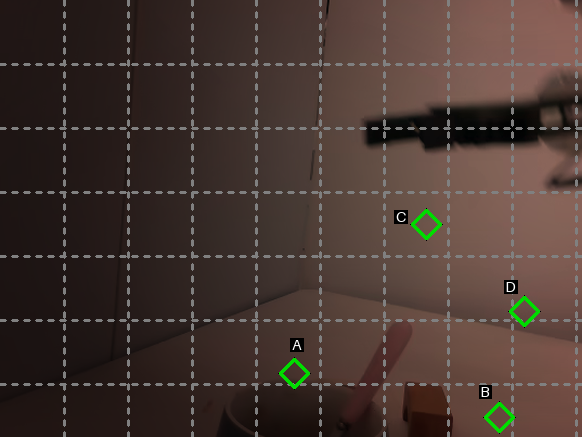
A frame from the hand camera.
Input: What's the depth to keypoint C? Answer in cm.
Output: Approx. 92.9 cm
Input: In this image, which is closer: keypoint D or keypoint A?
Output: Keypoint A
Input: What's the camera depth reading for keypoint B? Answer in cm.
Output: Approx. 56.6 cm
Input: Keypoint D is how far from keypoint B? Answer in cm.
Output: Approx. 34.6 cm
